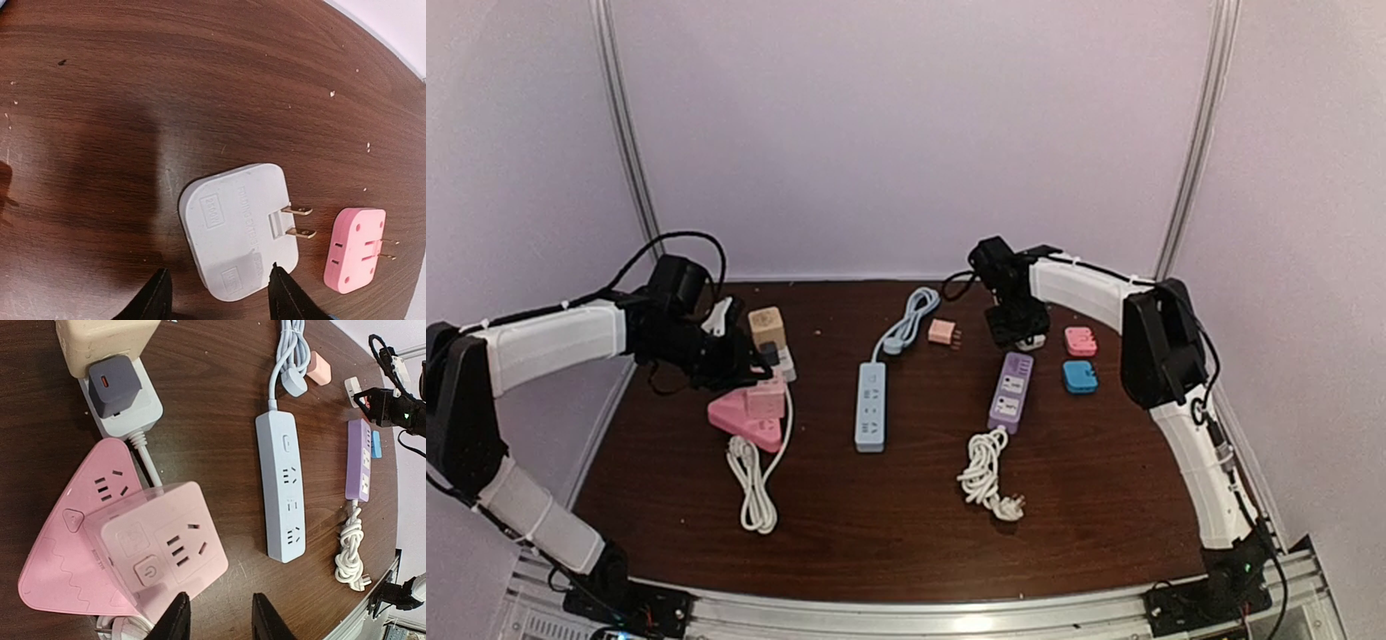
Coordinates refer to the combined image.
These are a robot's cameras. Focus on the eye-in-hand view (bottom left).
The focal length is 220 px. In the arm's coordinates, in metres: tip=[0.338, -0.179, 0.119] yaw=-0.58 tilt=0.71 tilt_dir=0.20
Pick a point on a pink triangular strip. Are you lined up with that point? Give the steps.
Pink triangular strip: at (67, 547)
Where the gripper would land if it went straight down: (197, 585)
Offset right in the picture: about -0.074 m
Offset up in the picture: about 0.014 m
Picture right, in the arm's axes = (cos(yaw), sin(yaw)) = (cos(-0.58), sin(-0.58)) = (0.836, -0.548)
Picture up, in the arm's axes = (-sin(yaw), cos(yaw)) = (0.548, 0.836)
Move = offset right * picture right + offset up * picture up = -0.074 * (0.836, -0.548) + 0.014 * (0.548, 0.836) = (-0.054, 0.052) m
Goal = tip + move = (0.338, -0.179) + (-0.054, 0.052) = (0.284, -0.127) m
Length of the move = sqrt((-0.054)^2 + 0.052^2) = 0.075 m
Lined up (within 0.02 m)? 0.075 >= 0.02, so no
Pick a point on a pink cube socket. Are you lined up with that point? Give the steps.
Pink cube socket: at (163, 553)
Where the gripper would land if it went straight down: (197, 585)
Offset right in the picture: about -0.020 m
Offset up in the picture: about 0.021 m
Picture right, in the arm's axes = (cos(yaw), sin(yaw)) = (cos(-0.58), sin(-0.58)) = (0.836, -0.548)
Picture up, in the arm's axes = (-sin(yaw), cos(yaw)) = (0.548, 0.836)
Move = offset right * picture right + offset up * picture up = -0.020 * (0.836, -0.548) + 0.021 * (0.548, 0.836) = (-0.005, 0.029) m
Goal = tip + move = (0.338, -0.179) + (-0.005, 0.029) = (0.333, -0.150) m
Length of the move = sqrt((-0.005)^2 + 0.029^2) = 0.029 m
Lined up (within 0.02 m)? 0.029 >= 0.02, so no
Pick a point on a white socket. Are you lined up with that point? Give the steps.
White socket: at (130, 413)
Where the gripper would land if it went straight down: (197, 585)
Offset right in the picture: about -0.031 m
Offset up in the picture: about 0.110 m
Picture right, in the arm's axes = (cos(yaw), sin(yaw)) = (cos(-0.58), sin(-0.58)) = (0.836, -0.548)
Picture up, in the arm's axes = (-sin(yaw), cos(yaw)) = (0.548, 0.836)
Move = offset right * picture right + offset up * picture up = -0.031 * (0.836, -0.548) + 0.110 * (0.548, 0.836) = (0.034, 0.109) m
Goal = tip + move = (0.338, -0.179) + (0.034, 0.109) = (0.372, -0.070) m
Length of the move = sqrt(0.034^2 + 0.109^2) = 0.114 m
Lined up (within 0.02 m)? 0.114 >= 0.02, so no
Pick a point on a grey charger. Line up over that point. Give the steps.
Grey charger: at (114, 383)
Where the gripper would land if it went straight down: (197, 585)
Offset right in the picture: about -0.048 m
Offset up in the picture: about 0.115 m
Picture right, in the arm's axes = (cos(yaw), sin(yaw)) = (cos(-0.58), sin(-0.58)) = (0.836, -0.548)
Picture up, in the arm's axes = (-sin(yaw), cos(yaw)) = (0.548, 0.836)
Move = offset right * picture right + offset up * picture up = -0.048 * (0.836, -0.548) + 0.115 * (0.548, 0.836) = (0.023, 0.122) m
Goal = tip + move = (0.338, -0.179) + (0.023, 0.122) = (0.361, -0.057) m
Length of the move = sqrt(0.023^2 + 0.122^2) = 0.124 m
Lined up before the move (within 0.02 m)? 0.124 >= 0.02, so no
